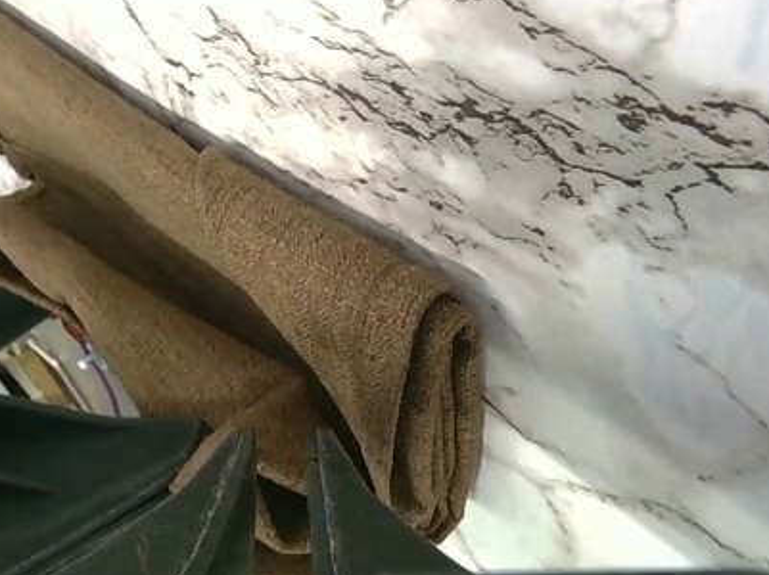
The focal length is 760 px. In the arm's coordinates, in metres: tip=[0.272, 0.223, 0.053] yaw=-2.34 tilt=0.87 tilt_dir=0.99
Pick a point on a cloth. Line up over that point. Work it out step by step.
Cloth: at (296, 313)
Going straight down, the gripper lands at: (357, 384)
Offset right in the picture ≈ -0.021 m
Offset up in the picture ≈ 0.003 m
Picture right, in the arm's axes = (cos(yaw), sin(yaw)) = (cos(-2.34), sin(-2.34)) = (-0.696, -0.718)
Picture up, in the arm's axes = (-sin(yaw), cos(yaw)) = (0.718, -0.696)
Move = offset right × picture right + offset up × picture up = -0.021 × (-0.696, -0.718) + 0.003 × (0.718, -0.696) = (0.017, 0.013) m
Target = tip + move = (0.272, 0.223) + (0.017, 0.013) = (0.289, 0.236) m
Length of the move = √(0.017² + 0.013²) = 0.021 m
Lined up before moving (within 0.02 m)? 0.021 ≥ 0.02, so no
